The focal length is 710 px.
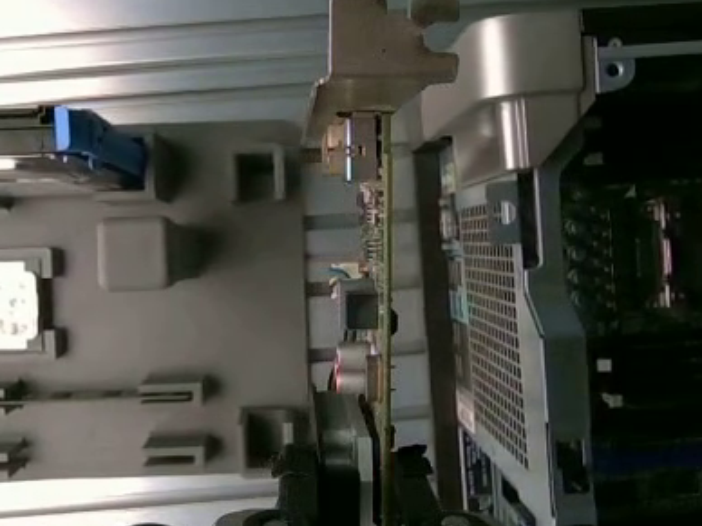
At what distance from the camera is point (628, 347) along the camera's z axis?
0.419m

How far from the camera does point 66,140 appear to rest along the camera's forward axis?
0.834ft

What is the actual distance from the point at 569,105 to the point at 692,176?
0.194 metres

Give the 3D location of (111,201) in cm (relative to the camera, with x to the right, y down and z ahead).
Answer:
(-13.1, -3.3, 38.1)

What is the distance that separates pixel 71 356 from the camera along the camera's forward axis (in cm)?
41.2

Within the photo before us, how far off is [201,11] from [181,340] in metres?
0.196

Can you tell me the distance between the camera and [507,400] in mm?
317

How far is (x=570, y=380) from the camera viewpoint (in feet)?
0.871

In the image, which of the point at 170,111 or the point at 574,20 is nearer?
the point at 574,20

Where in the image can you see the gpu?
(366, 268)

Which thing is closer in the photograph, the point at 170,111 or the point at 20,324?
the point at 20,324

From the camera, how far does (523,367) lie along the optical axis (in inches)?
11.34

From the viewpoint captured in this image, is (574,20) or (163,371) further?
(163,371)

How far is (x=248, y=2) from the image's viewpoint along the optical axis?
1.380 ft

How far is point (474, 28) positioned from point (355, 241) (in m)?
0.185

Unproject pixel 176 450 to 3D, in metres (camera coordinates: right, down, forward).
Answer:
(-0.098, 0.106, 0.395)

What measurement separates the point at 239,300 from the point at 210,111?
115 millimetres

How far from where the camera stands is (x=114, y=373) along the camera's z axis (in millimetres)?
415
